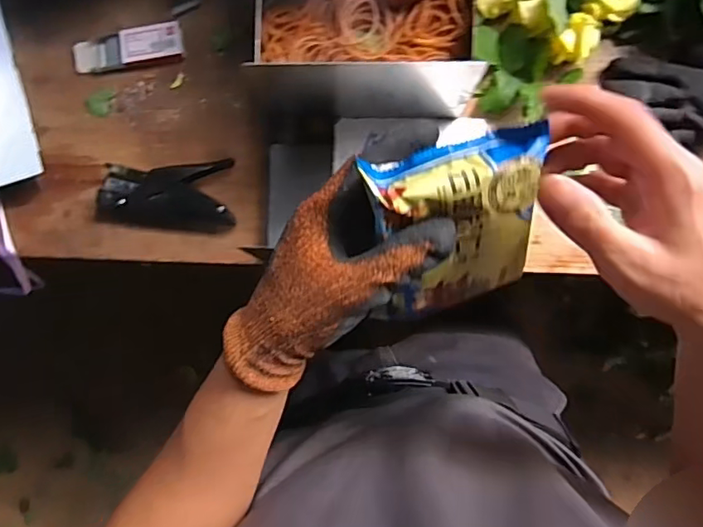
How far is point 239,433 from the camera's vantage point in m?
0.316

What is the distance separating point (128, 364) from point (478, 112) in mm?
1263

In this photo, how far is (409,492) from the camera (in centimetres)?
32.5

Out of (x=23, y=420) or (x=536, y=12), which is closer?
(x=536, y=12)

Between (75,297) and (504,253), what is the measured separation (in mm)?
1381

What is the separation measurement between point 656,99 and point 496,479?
0.440 meters

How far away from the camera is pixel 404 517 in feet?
0.998

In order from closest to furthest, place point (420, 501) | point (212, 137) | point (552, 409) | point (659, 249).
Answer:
point (659, 249), point (420, 501), point (552, 409), point (212, 137)

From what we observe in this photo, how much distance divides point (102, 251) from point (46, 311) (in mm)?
940

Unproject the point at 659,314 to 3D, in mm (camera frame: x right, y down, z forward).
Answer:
(153, 25, 283)

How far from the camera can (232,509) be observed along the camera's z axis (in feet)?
1.081

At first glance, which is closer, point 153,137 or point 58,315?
point 153,137

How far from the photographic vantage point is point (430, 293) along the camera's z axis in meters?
0.326

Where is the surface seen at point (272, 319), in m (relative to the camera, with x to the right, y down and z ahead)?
(-0.043, 0.030, 0.294)

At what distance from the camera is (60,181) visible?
612 millimetres

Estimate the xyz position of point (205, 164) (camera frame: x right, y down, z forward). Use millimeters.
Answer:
(-162, -110, 598)

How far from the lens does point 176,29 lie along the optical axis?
60.1cm

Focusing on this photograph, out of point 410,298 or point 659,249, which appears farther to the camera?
point 410,298

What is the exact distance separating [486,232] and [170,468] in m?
0.234

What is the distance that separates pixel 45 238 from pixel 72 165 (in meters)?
0.090

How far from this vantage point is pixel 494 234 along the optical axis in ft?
0.994

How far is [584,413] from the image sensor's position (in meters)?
1.466

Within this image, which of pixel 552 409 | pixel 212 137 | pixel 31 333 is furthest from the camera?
pixel 31 333
